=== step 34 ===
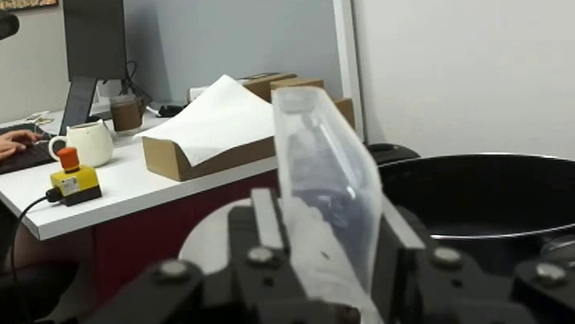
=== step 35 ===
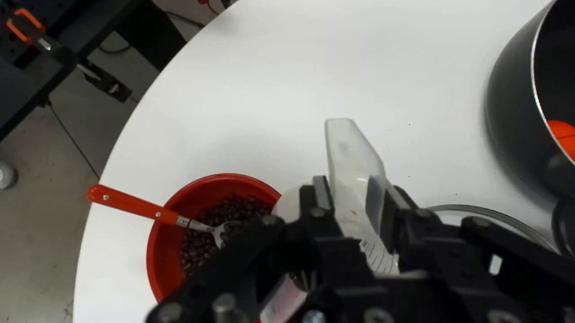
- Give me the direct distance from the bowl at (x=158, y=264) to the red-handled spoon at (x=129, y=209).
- 0.07 meters
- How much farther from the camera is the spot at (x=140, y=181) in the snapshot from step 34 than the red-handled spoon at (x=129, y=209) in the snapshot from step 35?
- 0.83 meters
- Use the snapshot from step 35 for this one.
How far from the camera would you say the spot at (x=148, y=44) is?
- 0.55 meters
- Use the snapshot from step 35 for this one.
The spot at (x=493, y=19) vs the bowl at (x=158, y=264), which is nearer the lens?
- the bowl at (x=158, y=264)
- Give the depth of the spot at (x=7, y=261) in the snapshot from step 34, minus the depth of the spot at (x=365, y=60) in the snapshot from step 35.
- 0.86 meters
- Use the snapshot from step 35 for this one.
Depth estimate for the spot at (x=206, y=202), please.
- 0.36 meters
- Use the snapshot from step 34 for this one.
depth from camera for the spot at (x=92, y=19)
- 2.00 meters
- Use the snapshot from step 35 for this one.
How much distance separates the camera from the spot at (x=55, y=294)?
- 1.27 meters
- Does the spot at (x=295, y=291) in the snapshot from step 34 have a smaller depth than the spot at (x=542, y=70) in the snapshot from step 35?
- yes
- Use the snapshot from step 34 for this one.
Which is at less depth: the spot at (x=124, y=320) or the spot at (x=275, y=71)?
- the spot at (x=124, y=320)
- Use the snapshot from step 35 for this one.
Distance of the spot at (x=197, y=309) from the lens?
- 0.08 meters
